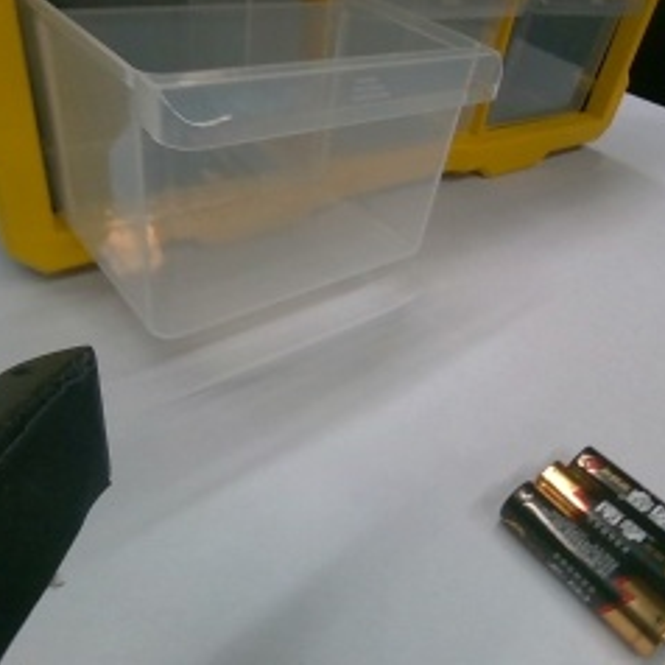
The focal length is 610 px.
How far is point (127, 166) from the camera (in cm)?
15.3
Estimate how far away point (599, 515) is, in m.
0.171
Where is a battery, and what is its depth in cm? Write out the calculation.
Pixel: (582, 560)
Edge pixels: (570, 590), (608, 549)
Size in pixels = sqrt((608 - 570)**2 + (590 - 549)**2) = 56 px
Physical size ~ 1.5 cm
Depth = focal length * physical size / size in pixels = 610 * 1.5 / 56 = 16.3 cm
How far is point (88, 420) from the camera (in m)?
0.085
